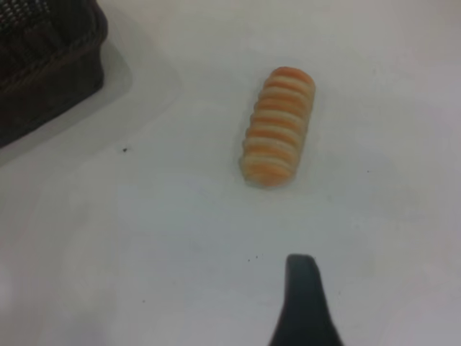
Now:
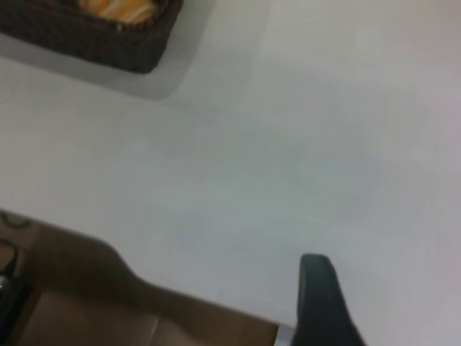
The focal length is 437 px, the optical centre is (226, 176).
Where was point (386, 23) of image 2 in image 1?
[384, 123]
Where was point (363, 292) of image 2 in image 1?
out of view
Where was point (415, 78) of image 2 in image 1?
[420, 180]
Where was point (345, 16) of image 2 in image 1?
[340, 119]
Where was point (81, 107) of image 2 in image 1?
[81, 246]
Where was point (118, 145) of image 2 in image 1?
[120, 285]
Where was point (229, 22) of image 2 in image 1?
[224, 139]
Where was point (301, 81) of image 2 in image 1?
[301, 195]
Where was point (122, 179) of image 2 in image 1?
[126, 324]
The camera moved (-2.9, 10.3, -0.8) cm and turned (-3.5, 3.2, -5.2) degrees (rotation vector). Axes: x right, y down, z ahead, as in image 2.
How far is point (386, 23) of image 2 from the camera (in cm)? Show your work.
In image 1: (384, 123)
Lens distortion: small
With the camera's turn undone = (384, 123) rotated by (3.5, -3.2, 5.2) degrees = (363, 110)
Disparity in y = 110 - 23 = 87 px
Pixels from centre = 110 - 176 = -66 px
Depth = (focal length · move down - pixels from centre · move ahead) / disparity = (437 · 10.3 - (-66) · (-0.8)) / 87 = (4501.1 - 52.8) / 87 = 4448.3 / 87 = 51.1 cm
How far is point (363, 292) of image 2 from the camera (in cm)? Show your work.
In image 1: out of view, so can't triangulate
Depth by eye ≈ 40.8 cm
